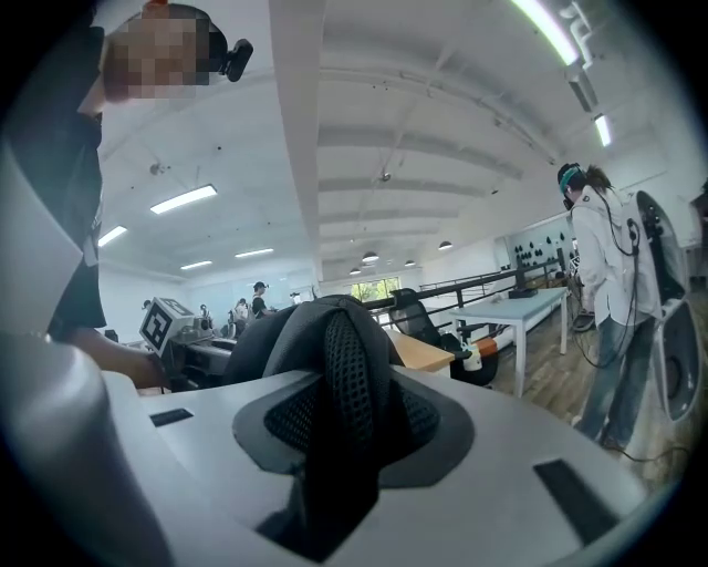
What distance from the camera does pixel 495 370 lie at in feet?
2.87

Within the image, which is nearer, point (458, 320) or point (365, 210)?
point (458, 320)

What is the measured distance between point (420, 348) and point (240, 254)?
5.69m

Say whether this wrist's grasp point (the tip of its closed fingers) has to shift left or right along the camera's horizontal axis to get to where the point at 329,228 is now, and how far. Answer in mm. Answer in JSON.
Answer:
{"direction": "left", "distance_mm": 896}

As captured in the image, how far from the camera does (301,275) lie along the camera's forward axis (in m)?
6.29

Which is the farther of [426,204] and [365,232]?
[365,232]

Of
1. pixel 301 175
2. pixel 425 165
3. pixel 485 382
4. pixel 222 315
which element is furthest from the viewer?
pixel 222 315

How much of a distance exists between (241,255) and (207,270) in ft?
5.88

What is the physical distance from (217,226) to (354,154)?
13.869 feet

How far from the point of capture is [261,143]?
204.4 centimetres

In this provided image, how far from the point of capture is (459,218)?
6.04m

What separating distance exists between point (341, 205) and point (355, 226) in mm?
1282

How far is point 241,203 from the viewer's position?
3399 millimetres

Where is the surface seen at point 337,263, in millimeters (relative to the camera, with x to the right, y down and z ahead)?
(-739, -921, 7345)

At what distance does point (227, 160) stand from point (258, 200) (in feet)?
4.78

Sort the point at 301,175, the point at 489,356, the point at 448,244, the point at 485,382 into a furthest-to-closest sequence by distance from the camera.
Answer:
the point at 448,244
the point at 301,175
the point at 489,356
the point at 485,382

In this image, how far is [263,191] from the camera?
10.693 ft

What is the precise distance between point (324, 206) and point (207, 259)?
177.90 inches

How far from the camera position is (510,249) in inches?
187.19

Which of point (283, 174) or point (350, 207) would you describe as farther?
point (350, 207)

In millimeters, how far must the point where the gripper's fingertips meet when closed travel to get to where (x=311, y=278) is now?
6508

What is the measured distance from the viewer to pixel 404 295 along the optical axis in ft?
4.95

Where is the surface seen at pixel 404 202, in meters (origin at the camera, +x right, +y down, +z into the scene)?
(1.603, -2.643, 5.003)

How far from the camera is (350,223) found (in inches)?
220.94

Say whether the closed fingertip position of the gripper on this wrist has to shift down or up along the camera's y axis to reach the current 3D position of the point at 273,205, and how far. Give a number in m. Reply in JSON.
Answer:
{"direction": "up", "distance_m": 2.092}

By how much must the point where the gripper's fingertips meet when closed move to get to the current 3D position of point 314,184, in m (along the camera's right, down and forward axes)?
(-0.368, -0.987, 1.315)

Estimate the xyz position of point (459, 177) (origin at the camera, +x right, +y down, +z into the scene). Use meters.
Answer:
(3.026, -3.063, 3.914)
